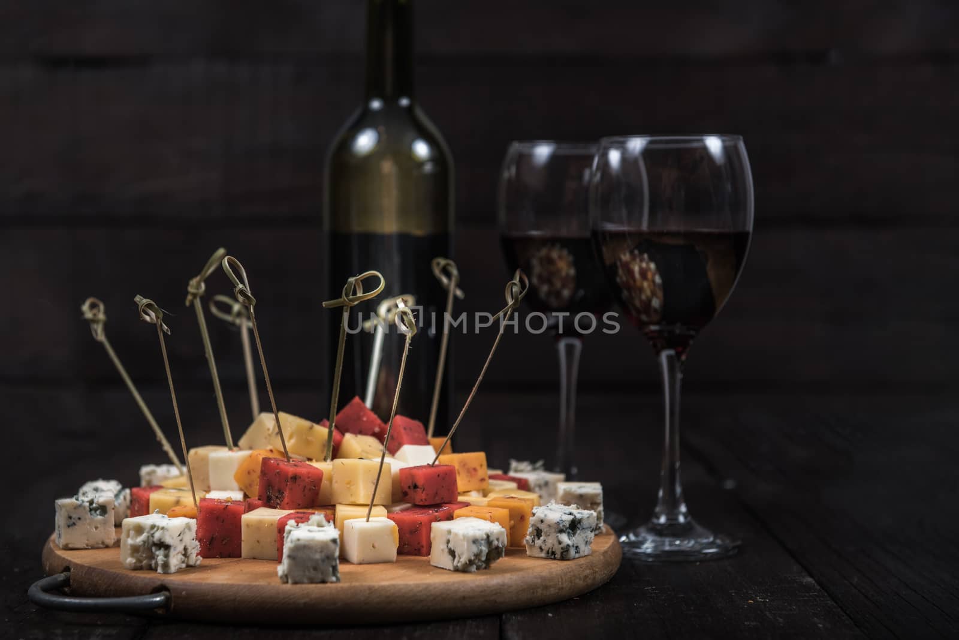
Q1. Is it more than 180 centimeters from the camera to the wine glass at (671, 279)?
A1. No.

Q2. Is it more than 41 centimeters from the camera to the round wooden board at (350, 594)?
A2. Yes.

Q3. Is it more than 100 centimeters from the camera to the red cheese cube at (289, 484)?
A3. No.

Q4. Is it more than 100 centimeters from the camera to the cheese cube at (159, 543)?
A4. No.

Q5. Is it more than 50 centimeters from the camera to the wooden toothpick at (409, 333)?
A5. Yes.

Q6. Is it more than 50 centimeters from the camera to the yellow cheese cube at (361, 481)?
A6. Yes.

